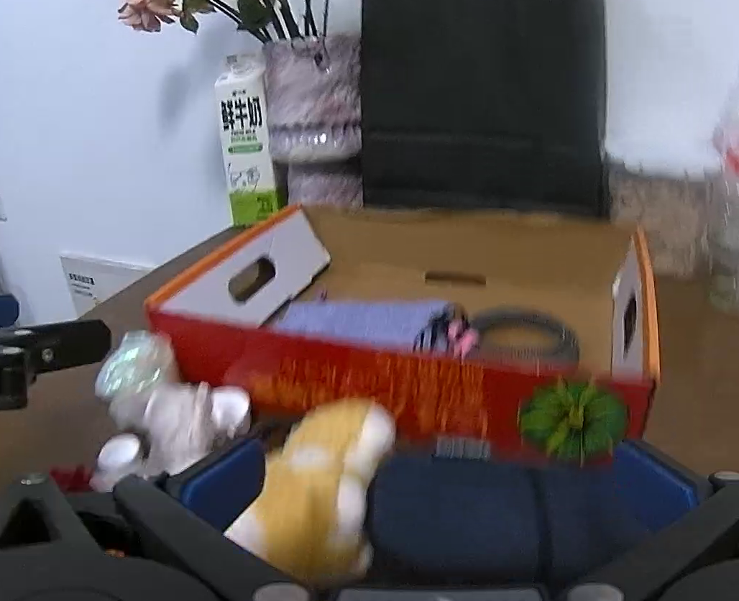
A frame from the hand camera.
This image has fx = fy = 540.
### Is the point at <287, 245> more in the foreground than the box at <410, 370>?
No.

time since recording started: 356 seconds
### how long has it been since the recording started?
it's been 356 seconds since the recording started.

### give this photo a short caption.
a gripper's view of a cluttered table with an open box and a vase of flowers behind it.

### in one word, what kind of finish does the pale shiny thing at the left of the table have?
iridescent

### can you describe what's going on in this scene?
an open cardboard box with a red front sits on a brown table, with a few things inside it. in front of it are a yellow and white plush-looking item, a dark bundle and some whitish objects, with the gripper's black and blue parts along the bottom edge. behind the box there's a carton, a vase of flowers and a big black panel against a pale wall.

